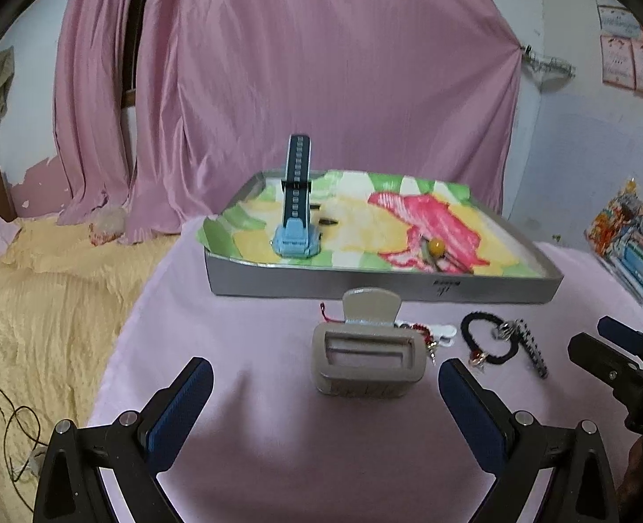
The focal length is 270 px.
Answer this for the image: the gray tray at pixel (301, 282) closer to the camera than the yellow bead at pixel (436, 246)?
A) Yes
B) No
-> A) Yes
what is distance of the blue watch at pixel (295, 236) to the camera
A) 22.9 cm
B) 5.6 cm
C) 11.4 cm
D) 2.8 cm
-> A) 22.9 cm
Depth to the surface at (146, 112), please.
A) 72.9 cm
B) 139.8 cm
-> A) 72.9 cm
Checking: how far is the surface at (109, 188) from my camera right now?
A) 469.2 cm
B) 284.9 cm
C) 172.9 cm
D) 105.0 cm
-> D) 105.0 cm
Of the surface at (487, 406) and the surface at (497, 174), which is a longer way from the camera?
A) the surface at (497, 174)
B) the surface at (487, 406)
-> A) the surface at (497, 174)
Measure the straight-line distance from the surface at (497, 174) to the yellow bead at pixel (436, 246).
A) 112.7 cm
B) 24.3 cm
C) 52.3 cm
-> A) 112.7 cm
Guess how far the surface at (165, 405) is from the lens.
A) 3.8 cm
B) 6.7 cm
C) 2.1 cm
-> B) 6.7 cm
